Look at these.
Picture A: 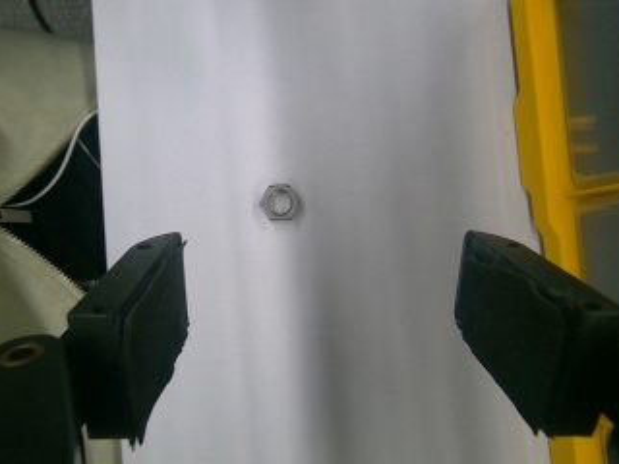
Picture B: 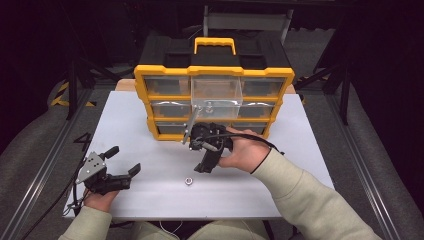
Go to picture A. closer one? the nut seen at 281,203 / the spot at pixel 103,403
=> The spot at pixel 103,403.
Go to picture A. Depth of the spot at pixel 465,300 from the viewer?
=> 9.8 centimeters.
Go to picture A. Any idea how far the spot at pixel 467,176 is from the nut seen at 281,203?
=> 11.5 centimeters.
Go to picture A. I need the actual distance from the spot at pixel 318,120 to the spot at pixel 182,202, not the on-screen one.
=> 9.5 centimeters.
